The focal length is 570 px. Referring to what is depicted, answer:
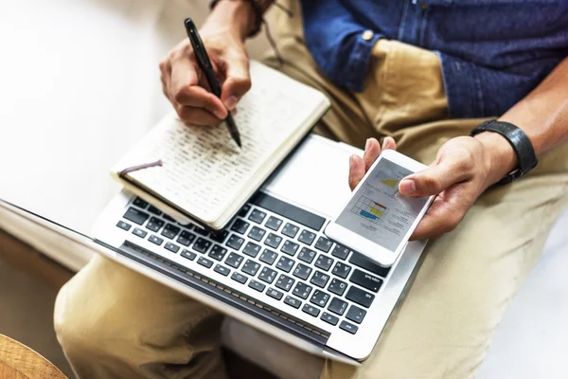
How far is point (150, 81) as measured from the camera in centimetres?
95

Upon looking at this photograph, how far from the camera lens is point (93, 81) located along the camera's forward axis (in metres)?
0.91

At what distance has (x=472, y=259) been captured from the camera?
2.23 ft

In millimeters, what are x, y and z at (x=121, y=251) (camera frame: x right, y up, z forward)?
(-195, -75, 680)

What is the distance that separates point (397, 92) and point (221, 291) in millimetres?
370

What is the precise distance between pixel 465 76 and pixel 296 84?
0.23m

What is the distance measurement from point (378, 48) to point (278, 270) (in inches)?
13.6

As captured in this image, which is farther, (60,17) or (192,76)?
(60,17)

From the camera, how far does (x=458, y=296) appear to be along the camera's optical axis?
0.66 meters

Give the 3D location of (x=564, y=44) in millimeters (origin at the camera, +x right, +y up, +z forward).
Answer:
(356, 184, 718)

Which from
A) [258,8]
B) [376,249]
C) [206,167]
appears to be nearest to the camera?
[376,249]

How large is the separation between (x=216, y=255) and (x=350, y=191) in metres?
0.17

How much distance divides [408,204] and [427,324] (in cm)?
15

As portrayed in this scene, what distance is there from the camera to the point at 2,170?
0.81 m

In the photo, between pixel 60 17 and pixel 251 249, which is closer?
pixel 251 249

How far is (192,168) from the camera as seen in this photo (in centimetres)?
70

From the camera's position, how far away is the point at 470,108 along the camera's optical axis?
2.51ft

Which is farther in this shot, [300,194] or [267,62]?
[267,62]

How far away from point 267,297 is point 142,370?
0.73ft

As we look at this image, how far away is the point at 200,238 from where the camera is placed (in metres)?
0.68

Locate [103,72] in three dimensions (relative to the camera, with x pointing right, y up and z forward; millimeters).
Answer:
(-296, 192, 927)

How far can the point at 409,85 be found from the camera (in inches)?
30.8

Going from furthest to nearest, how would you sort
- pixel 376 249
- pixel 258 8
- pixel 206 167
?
pixel 258 8 > pixel 206 167 > pixel 376 249
